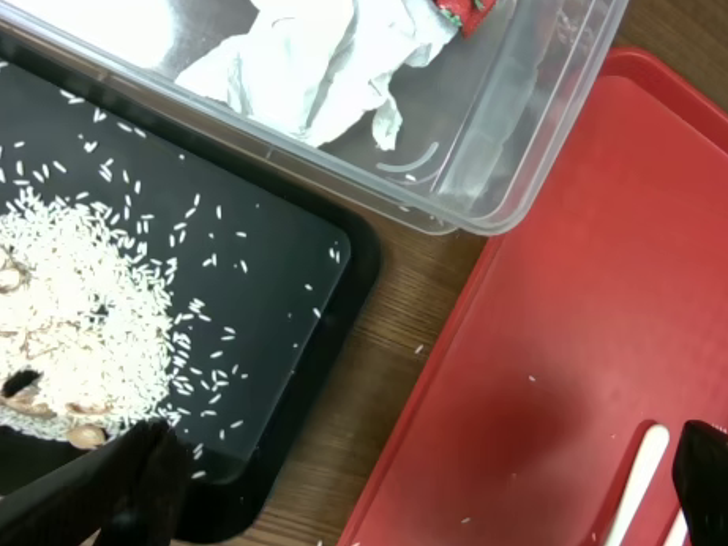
required lateral move for the crumpled white napkin near <319, 68> = Left.
the crumpled white napkin near <319, 68> approach depth from the jaw tips = 19.4 centimeters.
Up/down to aim the jaws at the crumpled white napkin near <319, 68> (camera frame) = Up.
